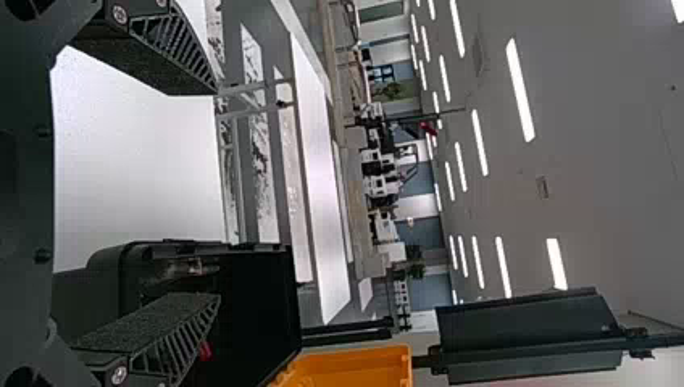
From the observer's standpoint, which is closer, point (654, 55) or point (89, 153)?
point (89, 153)

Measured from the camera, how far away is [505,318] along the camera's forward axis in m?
1.55

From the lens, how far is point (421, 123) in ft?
22.15

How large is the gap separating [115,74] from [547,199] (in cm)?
437.4

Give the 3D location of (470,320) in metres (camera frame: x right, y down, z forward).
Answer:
(0.554, 0.580, 1.575)

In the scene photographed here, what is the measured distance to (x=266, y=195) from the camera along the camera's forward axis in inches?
113.22

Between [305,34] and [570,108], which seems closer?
[570,108]

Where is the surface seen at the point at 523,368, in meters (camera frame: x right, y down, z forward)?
(0.749, 0.753, 1.480)

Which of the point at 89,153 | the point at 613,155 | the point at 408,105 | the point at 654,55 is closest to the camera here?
the point at 89,153

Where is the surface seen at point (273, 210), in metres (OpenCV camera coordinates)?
(-0.626, 0.157, 2.966)

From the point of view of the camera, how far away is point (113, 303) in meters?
0.26

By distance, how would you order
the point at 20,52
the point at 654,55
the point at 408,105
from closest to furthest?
1. the point at 20,52
2. the point at 654,55
3. the point at 408,105

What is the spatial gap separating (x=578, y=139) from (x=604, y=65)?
70.8cm

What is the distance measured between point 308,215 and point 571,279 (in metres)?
3.49

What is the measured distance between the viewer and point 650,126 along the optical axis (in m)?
2.30

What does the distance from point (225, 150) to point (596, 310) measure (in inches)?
83.96

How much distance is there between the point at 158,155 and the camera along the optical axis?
52.1 cm

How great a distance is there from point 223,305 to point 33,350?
1.751 ft

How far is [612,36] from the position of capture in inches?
100.94

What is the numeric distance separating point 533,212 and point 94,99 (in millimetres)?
4867

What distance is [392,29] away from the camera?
8.91 metres

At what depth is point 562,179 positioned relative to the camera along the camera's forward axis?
3573 mm

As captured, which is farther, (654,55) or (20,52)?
(654,55)
